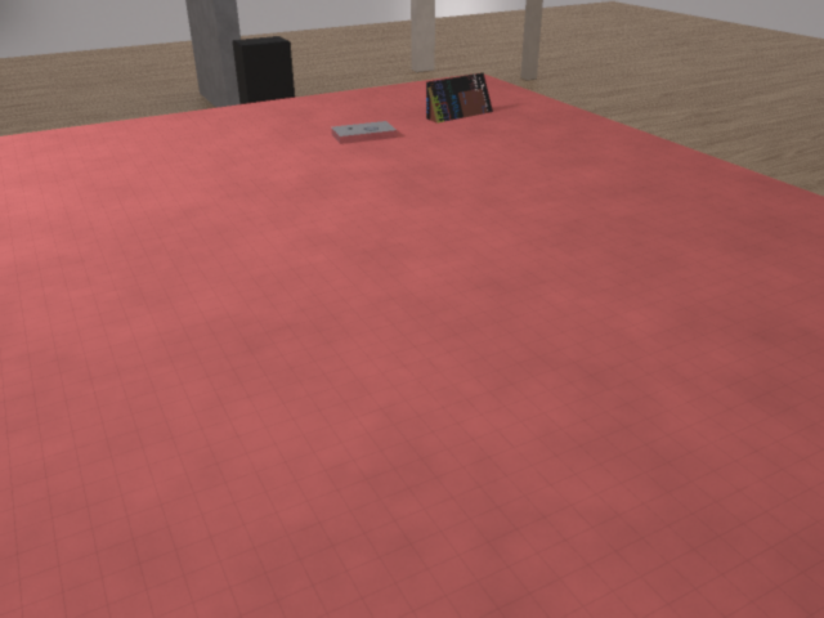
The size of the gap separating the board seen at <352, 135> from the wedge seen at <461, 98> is 3 inches.
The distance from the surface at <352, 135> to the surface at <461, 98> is 7 inches.
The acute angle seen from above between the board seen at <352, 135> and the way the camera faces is 70°.
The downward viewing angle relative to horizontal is 30°.
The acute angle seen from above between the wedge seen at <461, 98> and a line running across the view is 33°.
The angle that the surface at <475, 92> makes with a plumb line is 27°.
